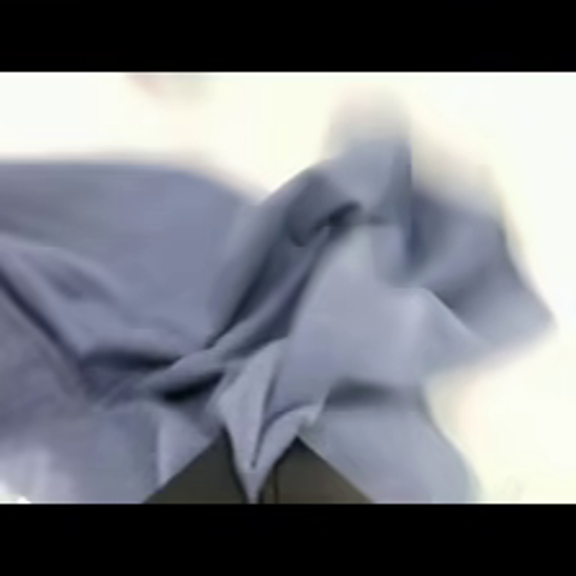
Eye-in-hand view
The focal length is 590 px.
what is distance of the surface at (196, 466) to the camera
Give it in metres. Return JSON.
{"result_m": 0.151}

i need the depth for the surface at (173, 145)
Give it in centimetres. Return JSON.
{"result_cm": 48.0}

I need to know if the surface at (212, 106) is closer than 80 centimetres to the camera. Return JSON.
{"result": true}

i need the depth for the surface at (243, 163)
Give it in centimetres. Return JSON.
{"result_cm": 44.8}

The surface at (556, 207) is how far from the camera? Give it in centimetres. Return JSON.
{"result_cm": 34.0}

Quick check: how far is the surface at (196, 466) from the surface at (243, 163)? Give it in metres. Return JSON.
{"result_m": 0.336}

